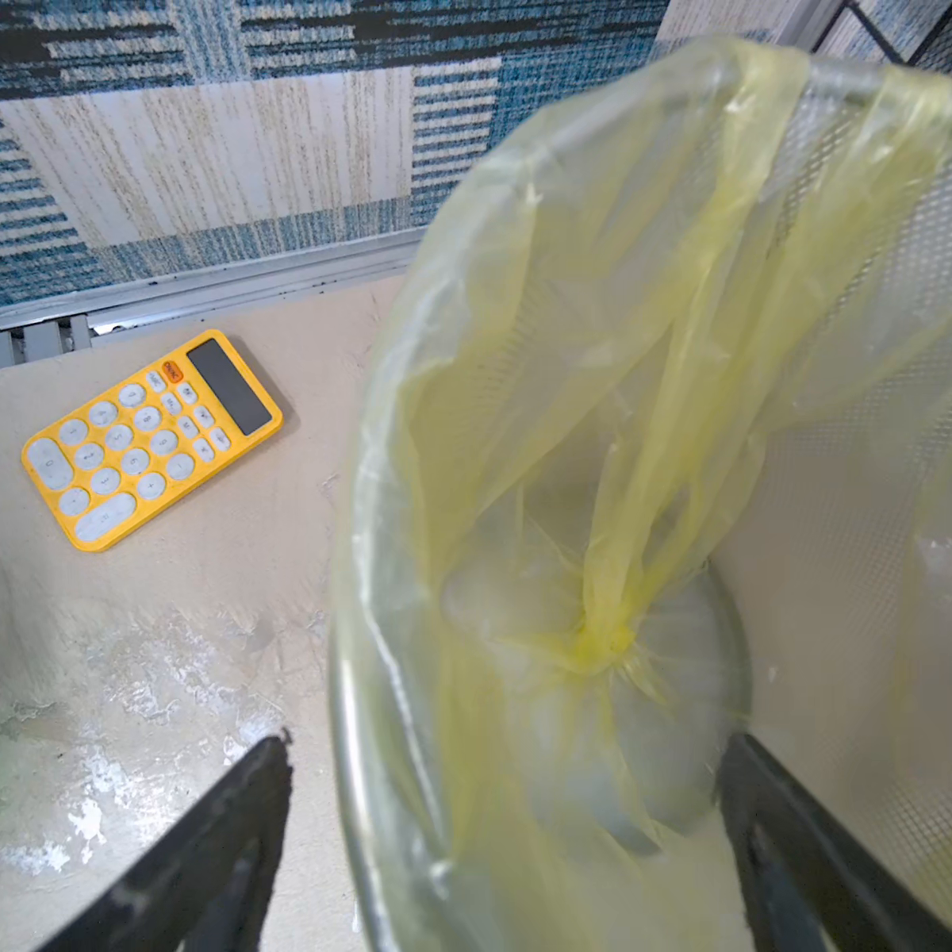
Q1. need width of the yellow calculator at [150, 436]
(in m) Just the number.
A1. 0.085

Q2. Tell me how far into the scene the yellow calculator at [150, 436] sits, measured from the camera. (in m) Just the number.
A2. 0.346

